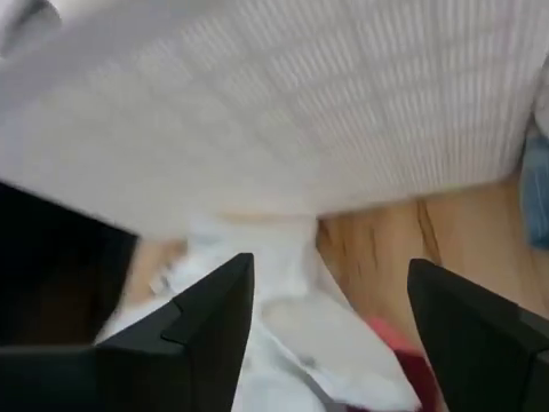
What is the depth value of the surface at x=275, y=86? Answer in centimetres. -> 17.3 cm.
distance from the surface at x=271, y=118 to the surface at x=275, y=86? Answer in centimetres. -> 2.4 cm.
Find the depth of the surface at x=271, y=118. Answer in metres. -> 0.194 m.
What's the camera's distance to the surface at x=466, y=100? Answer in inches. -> 6.9 in.
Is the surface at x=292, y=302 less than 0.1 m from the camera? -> No.
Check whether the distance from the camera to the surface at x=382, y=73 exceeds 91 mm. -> Yes.
